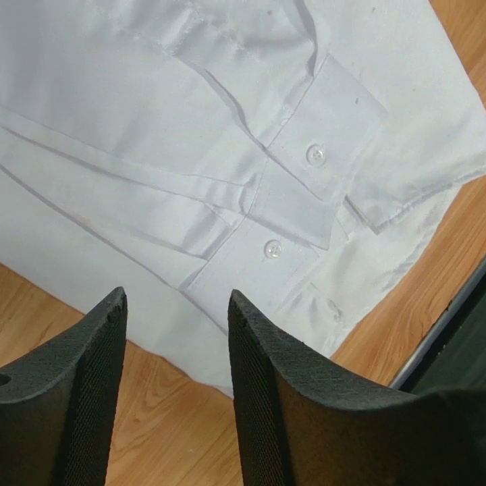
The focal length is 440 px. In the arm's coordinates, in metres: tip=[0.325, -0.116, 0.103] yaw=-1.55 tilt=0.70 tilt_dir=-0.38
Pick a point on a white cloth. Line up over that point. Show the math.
White cloth: pixel (180, 149)
Going straight down, the gripper lands at: (122, 242)
Error right in the picture ≈ 0.032 m
Error up in the picture ≈ 0.048 m
Picture right, in the arm's axes = (cos(yaw), sin(yaw)) = (cos(-1.55), sin(-1.55)) = (0.021, -1.000)
Picture up, in the arm's axes = (-sin(yaw), cos(yaw)) = (1.000, 0.021)
Move = error right × picture right + error up × picture up = 0.032 × (0.021, -1.000) + 0.048 × (1.000, 0.021) = (0.049, -0.031) m
Target = tip + move = (0.325, -0.116) + (0.049, -0.031) = (0.374, -0.147) m
Distance to move = √(0.049² + (-0.031)²) = 0.058 m
Lined up to begin with (within 0.02 m)? 0.058 ≥ 0.02, so no
